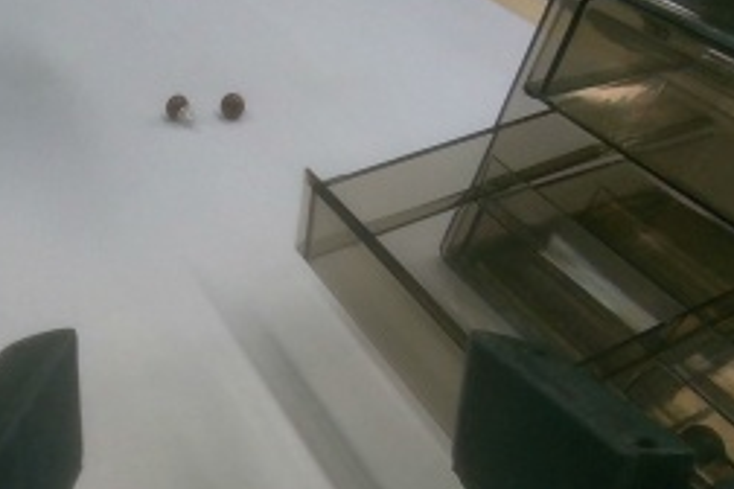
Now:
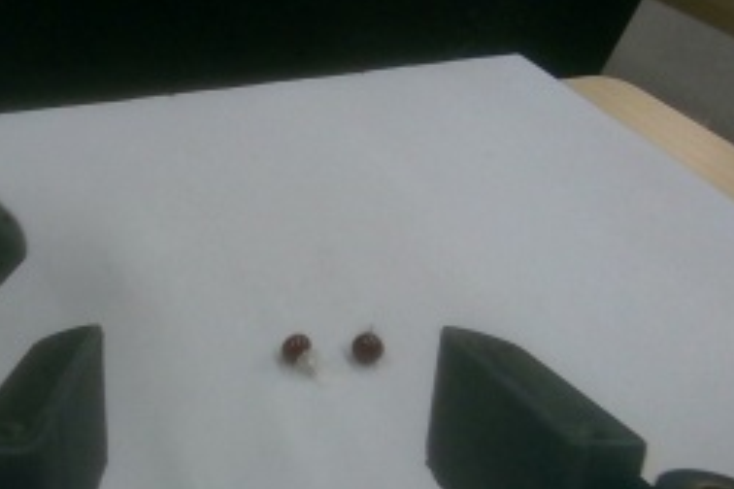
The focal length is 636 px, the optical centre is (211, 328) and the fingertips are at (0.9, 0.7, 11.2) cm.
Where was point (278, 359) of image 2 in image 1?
[163, 116]
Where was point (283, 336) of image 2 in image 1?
[166, 96]
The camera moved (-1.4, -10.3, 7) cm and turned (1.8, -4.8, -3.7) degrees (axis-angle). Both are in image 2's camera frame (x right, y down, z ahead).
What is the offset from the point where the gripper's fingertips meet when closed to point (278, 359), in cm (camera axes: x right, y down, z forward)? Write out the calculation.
Match in image 1: (163, 116)
Lens distortion: small
Corrected for the turn = (163, 116) rotated by (-1.8, 4.8, 3.7) degrees = (230, 137)
Parallax in y = 137 - 359 = -222 px
Pixels from centre = 137 - 328 = -191 px
Depth = (focal length × move down - pixels from centre × move ahead) / parallax = (636 × (-10.3) - (-191) × 7) / (-222) = (-6550.8 - (-1337)) / (-222) = -5213.8 / (-222) = 23.5 cm
Right of the camera = (x - centre x) × depth / focal length = (278 - 211) × 23.5 / 636 = 2.5 cm
Down from the camera = (y - centre y) × depth / focal length = (359 - 328) × 23.5 / 636 = 1.1 cm
Offset = (right, down, depth) - fingertips = (2.5, 1.1, 23.5) - (0.9, 0.7, 11.2) = (1.6, 0.4, 12.3) cm
Between the fingers? no
